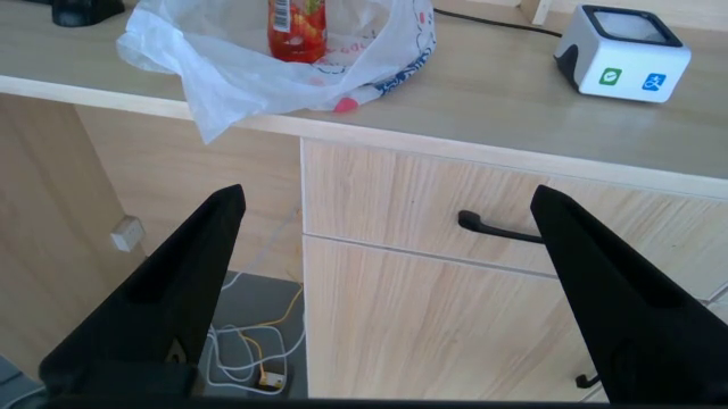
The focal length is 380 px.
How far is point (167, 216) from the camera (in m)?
1.136
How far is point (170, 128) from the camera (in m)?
0.917
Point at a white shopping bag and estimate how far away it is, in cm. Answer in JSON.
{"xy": [228, 68], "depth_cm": 26.3}
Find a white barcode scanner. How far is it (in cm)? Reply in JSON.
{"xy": [625, 51], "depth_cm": 37.7}
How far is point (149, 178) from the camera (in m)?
1.039
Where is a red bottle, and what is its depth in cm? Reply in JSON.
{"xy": [298, 26], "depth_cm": 37.7}
